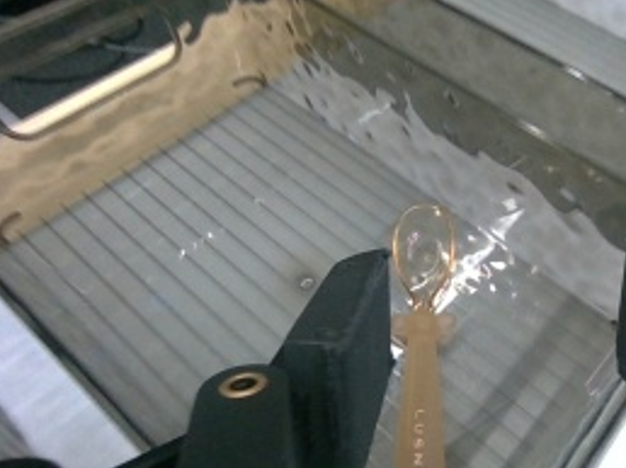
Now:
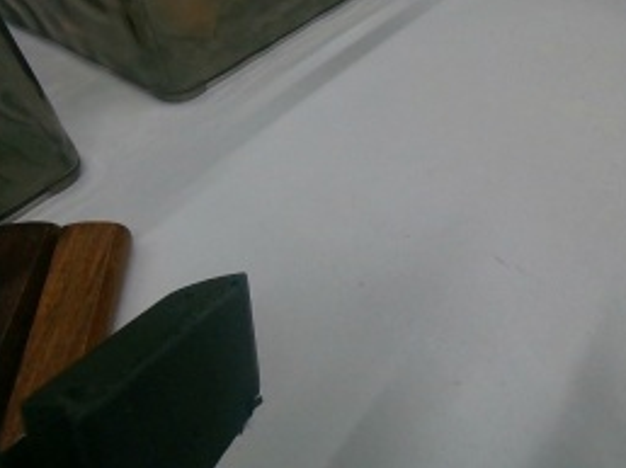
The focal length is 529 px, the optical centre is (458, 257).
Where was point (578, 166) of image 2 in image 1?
out of view
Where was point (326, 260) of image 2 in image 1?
out of view
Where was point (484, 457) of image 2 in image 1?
out of view
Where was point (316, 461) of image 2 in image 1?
out of view
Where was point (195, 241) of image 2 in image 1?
out of view
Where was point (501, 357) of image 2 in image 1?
out of view
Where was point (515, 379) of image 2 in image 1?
out of view
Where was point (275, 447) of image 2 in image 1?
out of view
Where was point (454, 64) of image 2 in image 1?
out of view
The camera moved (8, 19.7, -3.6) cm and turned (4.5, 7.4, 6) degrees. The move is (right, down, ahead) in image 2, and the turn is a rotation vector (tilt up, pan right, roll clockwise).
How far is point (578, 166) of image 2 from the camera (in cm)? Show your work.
Match in image 1: out of view, so can't triangulate
Estimated depth: about 19.4 cm
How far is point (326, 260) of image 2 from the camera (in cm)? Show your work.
Match in image 1: out of view, so can't triangulate
Estimated depth: about 15.6 cm
